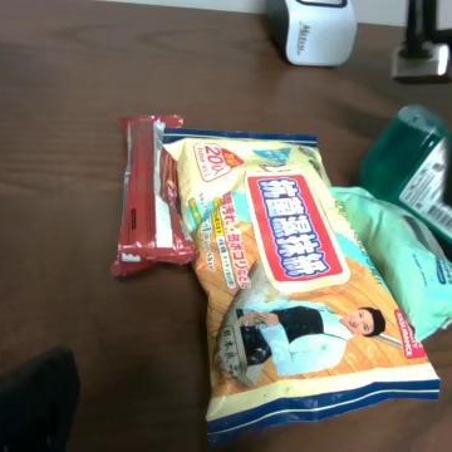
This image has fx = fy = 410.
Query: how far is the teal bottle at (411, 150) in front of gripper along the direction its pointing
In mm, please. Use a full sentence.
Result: The teal bottle at (411, 150) lies ahead of the gripper tips, along the gripper axis, by 226 mm.
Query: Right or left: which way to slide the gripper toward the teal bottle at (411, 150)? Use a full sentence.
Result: Relative to the end effector, the teal bottle at (411, 150) falls on the right.
